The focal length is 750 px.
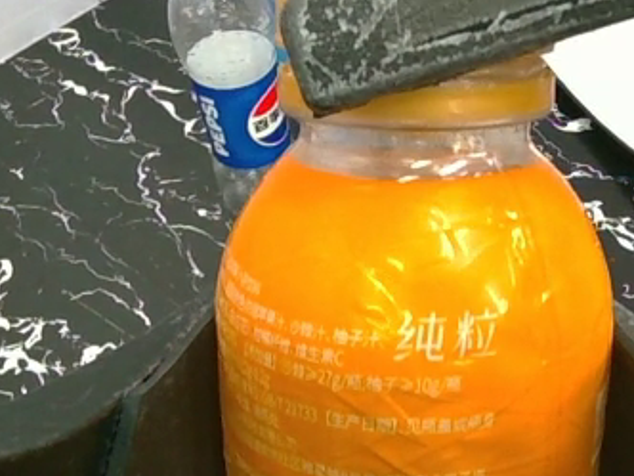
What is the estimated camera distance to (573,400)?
0.10 meters

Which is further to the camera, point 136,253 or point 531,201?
point 136,253

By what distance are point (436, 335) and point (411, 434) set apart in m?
0.01

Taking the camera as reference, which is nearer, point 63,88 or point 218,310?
point 218,310

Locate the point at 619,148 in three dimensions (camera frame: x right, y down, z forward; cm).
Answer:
(25.5, -7.6, 59.8)

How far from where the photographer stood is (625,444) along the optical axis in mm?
74

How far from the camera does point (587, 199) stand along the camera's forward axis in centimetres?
57.0

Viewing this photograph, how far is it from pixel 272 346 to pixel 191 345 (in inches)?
0.51

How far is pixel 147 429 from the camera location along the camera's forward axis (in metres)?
0.08

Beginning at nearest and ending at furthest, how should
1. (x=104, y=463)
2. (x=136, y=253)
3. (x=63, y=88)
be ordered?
(x=104, y=463)
(x=136, y=253)
(x=63, y=88)

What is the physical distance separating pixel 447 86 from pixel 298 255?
0.097ft

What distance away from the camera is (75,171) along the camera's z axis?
25.31 inches

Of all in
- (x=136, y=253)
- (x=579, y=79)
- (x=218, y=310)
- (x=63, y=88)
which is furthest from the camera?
(x=63, y=88)

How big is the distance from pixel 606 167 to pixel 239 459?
0.56 meters

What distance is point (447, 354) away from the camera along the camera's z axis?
0.303ft

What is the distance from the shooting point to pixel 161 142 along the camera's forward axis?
653mm

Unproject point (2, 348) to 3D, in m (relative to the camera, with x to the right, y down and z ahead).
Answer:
(-0.212, 0.075, 0.548)

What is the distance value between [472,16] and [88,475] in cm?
5.9

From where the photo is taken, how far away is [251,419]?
9.6cm

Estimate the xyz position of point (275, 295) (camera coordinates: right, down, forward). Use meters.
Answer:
(-0.005, 0.007, 0.101)

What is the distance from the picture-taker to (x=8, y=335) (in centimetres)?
55.4

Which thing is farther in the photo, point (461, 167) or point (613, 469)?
point (461, 167)

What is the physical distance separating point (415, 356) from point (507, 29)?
0.04 m
